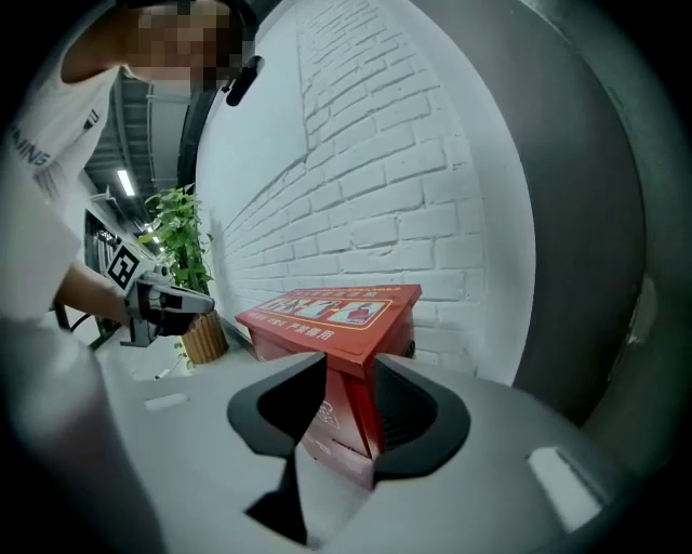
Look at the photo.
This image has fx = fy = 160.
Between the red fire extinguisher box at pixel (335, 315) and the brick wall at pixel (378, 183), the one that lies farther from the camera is the brick wall.
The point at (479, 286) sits 25 centimetres from the camera.
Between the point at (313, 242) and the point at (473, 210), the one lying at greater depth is the point at (313, 242).
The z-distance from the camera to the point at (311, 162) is 42 centimetres.
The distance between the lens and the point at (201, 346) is 109 centimetres.
